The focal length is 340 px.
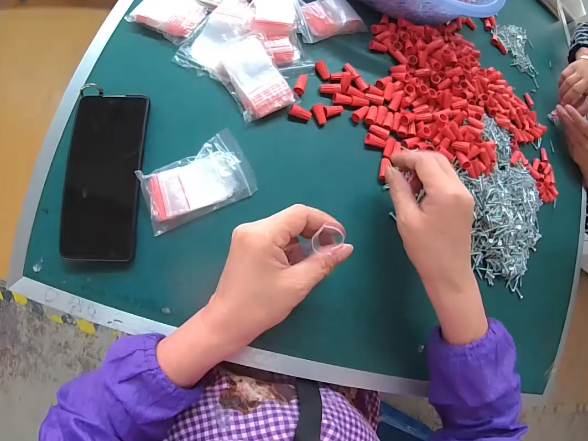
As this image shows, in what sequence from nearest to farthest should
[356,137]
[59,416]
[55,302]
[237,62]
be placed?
[59,416] < [55,302] < [237,62] < [356,137]

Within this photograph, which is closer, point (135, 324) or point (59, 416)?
point (59, 416)

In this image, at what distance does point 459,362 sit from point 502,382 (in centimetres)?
5.4

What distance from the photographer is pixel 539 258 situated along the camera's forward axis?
0.413 m

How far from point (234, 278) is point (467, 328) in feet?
0.682

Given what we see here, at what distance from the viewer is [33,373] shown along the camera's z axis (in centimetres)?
85.4

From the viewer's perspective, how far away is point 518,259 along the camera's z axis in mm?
393

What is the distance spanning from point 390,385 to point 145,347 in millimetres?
280

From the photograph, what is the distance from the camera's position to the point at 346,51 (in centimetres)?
36.8

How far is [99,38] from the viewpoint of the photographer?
0.299 metres

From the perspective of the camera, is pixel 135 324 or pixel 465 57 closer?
pixel 135 324

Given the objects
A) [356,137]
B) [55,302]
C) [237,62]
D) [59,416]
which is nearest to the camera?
[59,416]

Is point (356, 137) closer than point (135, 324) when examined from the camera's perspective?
No

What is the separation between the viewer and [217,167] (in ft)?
0.998

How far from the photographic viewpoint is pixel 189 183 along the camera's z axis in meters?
0.295

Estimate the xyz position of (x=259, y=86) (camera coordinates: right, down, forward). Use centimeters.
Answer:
(-3.3, -13.4, 31.9)

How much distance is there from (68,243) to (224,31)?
26.2 cm

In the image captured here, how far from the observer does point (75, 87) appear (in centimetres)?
28.9

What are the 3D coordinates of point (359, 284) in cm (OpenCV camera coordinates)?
(6.6, 6.4, 33.5)

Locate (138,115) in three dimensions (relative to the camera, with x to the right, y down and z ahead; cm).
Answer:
(-14.6, -10.6, 29.2)

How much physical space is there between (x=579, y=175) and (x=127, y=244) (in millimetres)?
725

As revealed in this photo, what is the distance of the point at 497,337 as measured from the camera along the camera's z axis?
25.9cm

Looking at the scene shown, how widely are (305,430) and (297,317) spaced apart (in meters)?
0.108
